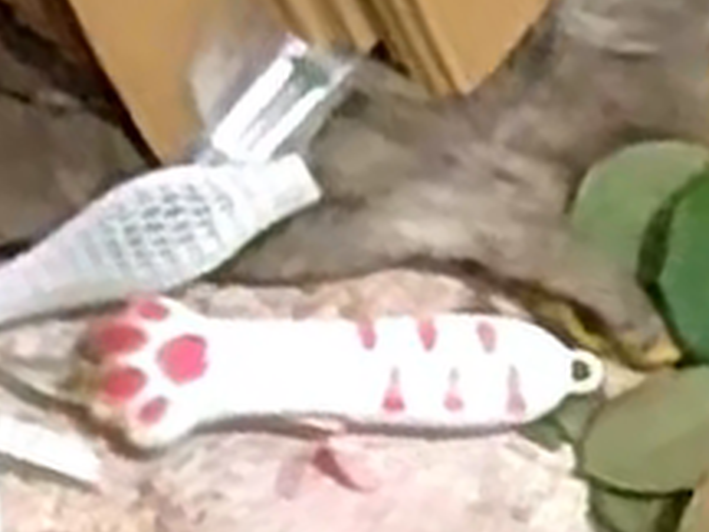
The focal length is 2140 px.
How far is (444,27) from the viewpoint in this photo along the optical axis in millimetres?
533

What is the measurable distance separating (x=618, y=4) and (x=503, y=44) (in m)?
0.03

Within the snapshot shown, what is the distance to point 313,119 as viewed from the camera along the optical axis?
1.769 ft

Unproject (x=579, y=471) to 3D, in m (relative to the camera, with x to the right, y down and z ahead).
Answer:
(0.053, 0.049, 0.512)

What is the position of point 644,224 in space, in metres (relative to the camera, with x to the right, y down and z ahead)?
(0.070, -0.010, 0.530)

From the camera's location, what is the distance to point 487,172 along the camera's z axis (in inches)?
21.04

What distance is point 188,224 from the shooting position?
1.614 feet

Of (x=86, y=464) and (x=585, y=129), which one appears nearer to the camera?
(x=86, y=464)

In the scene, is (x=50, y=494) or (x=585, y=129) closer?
(x=50, y=494)

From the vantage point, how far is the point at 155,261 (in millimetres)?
494

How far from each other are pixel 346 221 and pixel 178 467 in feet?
0.24

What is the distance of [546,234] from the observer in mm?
525

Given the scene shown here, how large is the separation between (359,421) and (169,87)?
0.09 meters

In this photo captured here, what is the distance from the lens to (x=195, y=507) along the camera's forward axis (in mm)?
498

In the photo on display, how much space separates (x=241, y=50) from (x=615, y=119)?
97 millimetres

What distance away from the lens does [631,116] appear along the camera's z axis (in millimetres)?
549

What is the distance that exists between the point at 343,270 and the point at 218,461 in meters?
0.06

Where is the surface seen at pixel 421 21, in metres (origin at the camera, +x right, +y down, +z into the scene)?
(0.016, -0.059, 0.530)

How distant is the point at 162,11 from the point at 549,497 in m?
0.15

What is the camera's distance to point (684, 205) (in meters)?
0.52

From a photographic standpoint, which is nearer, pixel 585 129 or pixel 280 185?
pixel 280 185
